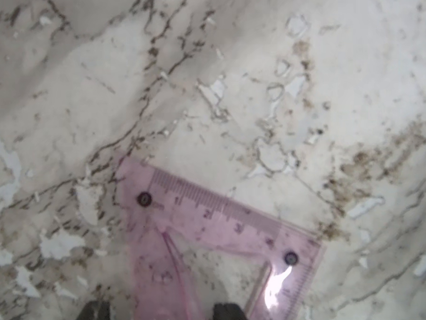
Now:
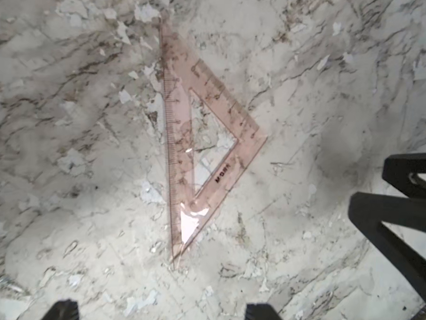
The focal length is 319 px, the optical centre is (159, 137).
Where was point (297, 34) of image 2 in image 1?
[360, 219]
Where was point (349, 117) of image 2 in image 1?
out of view
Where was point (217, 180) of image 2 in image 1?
out of view
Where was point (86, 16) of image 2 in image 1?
out of view
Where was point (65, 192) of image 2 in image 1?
out of view
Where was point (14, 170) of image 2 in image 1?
out of view
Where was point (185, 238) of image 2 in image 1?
out of view
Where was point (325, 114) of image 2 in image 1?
out of view
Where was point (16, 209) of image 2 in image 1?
out of view
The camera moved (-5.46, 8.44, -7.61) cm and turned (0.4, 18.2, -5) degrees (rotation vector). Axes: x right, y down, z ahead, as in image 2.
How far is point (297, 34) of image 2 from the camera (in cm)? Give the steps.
In image 1: (360, 219)
Lens distortion: small, but non-square pixels can throw off triangulation
Estimated depth ≈ 18.7 cm
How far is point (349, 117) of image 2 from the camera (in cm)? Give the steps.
In image 1: out of view, so can't triangulate
Estimated depth ≈ 20.4 cm
